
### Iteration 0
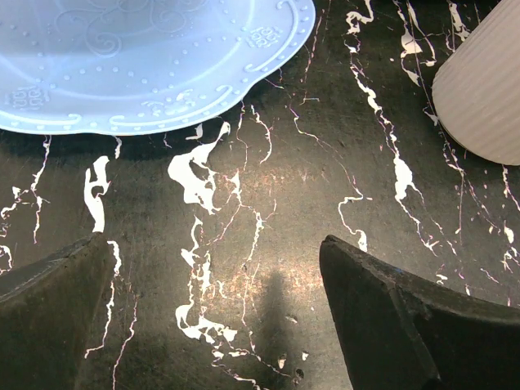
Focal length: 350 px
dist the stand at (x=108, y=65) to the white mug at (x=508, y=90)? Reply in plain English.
Looks like 0.222 metres.
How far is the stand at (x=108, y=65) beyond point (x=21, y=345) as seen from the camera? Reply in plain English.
Roughly 0.131 metres.
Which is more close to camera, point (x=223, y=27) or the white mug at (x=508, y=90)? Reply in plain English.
The white mug at (x=508, y=90), it seems.

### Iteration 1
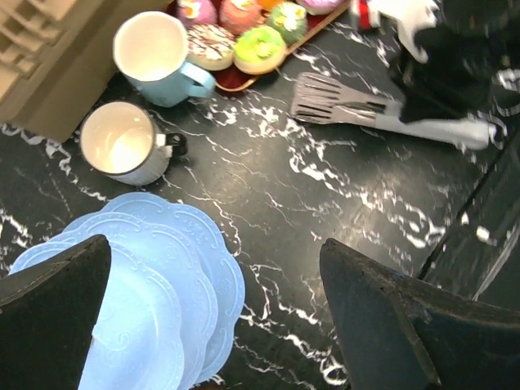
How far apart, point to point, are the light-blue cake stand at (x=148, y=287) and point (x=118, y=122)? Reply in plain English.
Estimated: 0.213 metres.
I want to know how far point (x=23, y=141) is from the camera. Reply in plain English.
The depth is 0.470 metres.
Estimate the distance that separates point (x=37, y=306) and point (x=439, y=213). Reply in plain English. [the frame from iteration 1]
It comes to 0.495 metres.
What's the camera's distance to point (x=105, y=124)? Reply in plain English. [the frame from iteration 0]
0.182 metres from the camera.
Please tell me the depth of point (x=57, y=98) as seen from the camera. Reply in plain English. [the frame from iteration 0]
Roughly 0.192 metres.
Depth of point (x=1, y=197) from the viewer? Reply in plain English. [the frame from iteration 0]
Somewhere near 0.170 metres.
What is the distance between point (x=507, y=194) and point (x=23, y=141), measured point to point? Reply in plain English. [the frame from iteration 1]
Around 0.663 metres.
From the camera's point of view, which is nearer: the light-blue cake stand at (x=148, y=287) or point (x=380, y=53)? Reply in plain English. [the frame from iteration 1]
The light-blue cake stand at (x=148, y=287), I think.
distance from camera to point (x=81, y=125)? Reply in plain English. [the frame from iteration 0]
It's roughly 0.178 metres from the lens.
